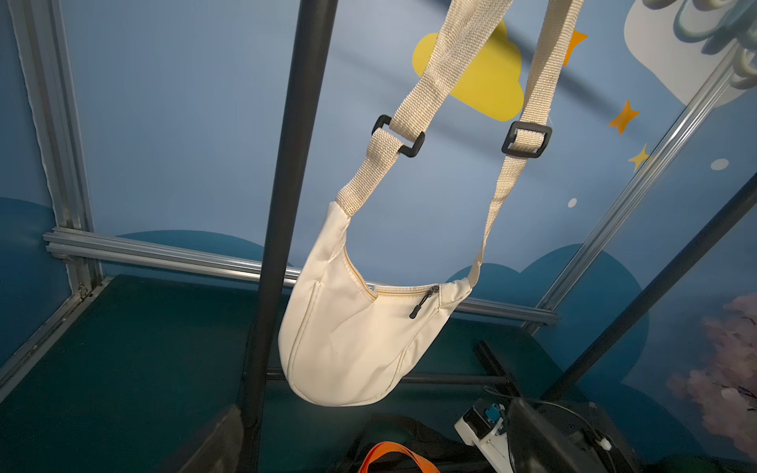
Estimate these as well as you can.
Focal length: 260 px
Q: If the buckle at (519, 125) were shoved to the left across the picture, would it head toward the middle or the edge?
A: The middle.
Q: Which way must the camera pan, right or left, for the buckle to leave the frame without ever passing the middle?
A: Left.
